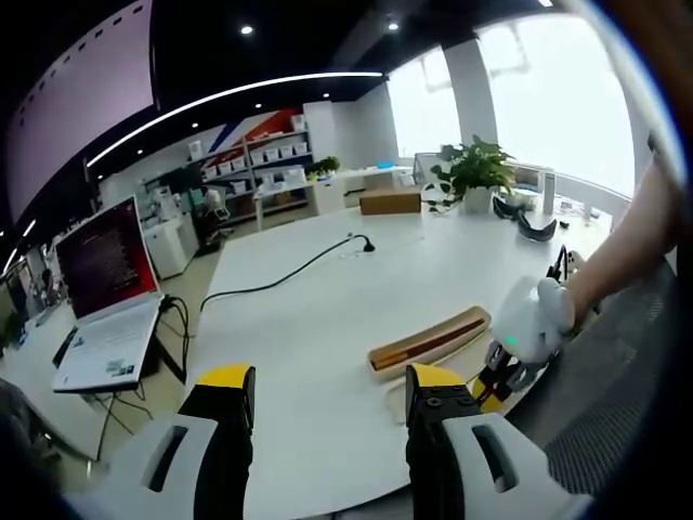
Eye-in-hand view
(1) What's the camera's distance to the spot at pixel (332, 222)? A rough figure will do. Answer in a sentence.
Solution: The camera depth at the spot at pixel (332, 222) is 1.09 m.
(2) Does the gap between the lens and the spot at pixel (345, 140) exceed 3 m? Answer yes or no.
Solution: yes
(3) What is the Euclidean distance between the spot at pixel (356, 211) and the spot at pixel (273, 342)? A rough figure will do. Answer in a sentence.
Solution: In the real scene, the spot at pixel (356, 211) and the spot at pixel (273, 342) are separated by 0.92 m, point to point.
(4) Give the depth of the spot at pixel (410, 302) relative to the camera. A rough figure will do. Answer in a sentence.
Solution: Along the camera's viewing axis, the spot at pixel (410, 302) is 0.47 m out.
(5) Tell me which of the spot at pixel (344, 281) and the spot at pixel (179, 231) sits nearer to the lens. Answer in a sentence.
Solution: When the spot at pixel (344, 281) and the spot at pixel (179, 231) are compared by distance to the camera, the closer is the spot at pixel (344, 281).
